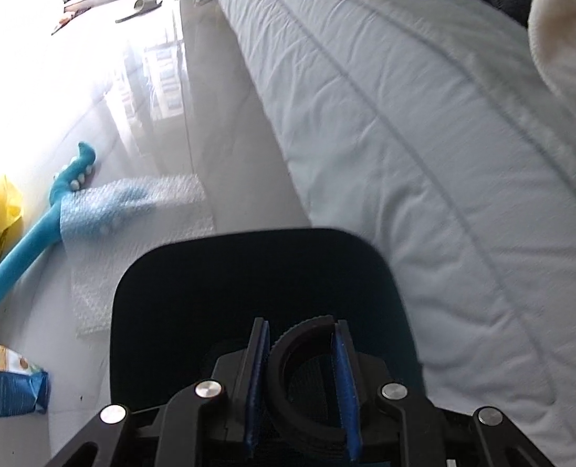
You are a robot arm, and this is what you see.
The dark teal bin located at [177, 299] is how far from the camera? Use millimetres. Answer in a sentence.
The dark teal bin located at [177, 299] lies at roughly 251 mm from the camera.
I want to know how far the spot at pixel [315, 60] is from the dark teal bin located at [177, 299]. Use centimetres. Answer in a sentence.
Measured point to point, the spot at pixel [315, 60] and the dark teal bin located at [177, 299] are 25 cm apart.
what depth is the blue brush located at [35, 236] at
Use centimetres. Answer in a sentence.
The estimated depth of the blue brush located at [35, 236] from the camera is 48 cm.
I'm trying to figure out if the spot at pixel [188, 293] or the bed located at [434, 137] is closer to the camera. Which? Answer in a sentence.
Of the spot at pixel [188, 293] and the bed located at [434, 137], the shallower in depth is the bed located at [434, 137].
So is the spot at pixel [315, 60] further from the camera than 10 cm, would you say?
yep
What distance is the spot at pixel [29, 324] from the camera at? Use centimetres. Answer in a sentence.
In this image, the depth of the spot at pixel [29, 324] is roughly 45 cm.
